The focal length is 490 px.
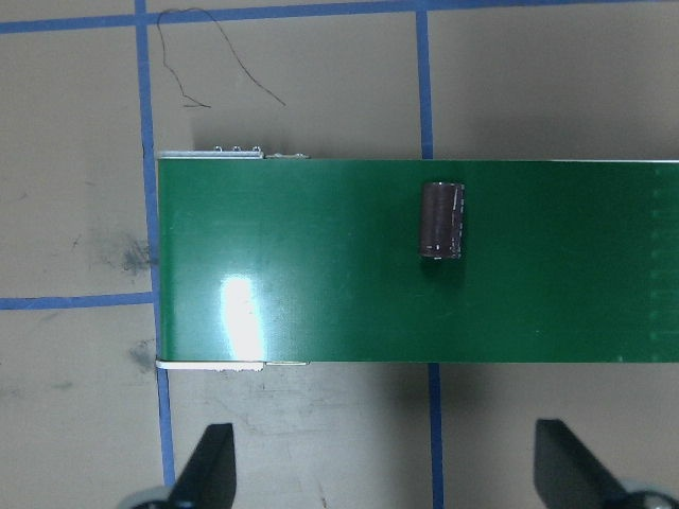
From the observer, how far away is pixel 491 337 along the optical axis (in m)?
0.370

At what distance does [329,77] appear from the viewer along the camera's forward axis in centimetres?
42.7

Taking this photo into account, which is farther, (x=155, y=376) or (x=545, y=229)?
(x=155, y=376)

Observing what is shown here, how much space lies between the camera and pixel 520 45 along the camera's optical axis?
42.5 cm

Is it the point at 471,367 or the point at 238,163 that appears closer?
the point at 238,163

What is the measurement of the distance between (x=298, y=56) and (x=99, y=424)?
373 millimetres

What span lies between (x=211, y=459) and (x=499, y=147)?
37.8 centimetres

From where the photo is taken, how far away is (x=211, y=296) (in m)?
0.367

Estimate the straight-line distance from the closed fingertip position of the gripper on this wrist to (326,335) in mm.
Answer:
210

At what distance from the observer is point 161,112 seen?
429 millimetres

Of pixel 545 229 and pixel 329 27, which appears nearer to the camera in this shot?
pixel 545 229

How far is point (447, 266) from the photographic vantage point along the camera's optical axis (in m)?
0.370

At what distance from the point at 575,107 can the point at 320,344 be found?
299 mm

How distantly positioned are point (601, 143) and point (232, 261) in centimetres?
33.0

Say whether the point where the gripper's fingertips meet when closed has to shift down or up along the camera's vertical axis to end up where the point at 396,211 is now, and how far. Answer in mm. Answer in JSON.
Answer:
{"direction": "up", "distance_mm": 90}

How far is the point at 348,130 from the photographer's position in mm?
428

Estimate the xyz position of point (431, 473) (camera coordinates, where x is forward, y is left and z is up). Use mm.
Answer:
(441, -78, -198)

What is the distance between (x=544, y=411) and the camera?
43.9cm

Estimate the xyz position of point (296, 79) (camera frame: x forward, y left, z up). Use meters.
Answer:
(0.427, 0.041, 0.152)

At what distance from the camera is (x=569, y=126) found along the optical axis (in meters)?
0.428

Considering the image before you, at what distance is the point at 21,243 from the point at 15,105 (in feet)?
0.398

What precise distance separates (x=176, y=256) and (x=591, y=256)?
0.312 meters

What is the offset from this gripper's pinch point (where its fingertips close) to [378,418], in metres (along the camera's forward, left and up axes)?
(0.279, -0.019, -0.089)

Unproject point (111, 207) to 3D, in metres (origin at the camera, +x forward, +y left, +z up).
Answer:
(0.432, 0.205, 0.041)

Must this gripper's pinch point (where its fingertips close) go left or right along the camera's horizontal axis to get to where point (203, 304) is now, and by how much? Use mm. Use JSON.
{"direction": "left", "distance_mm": 117}
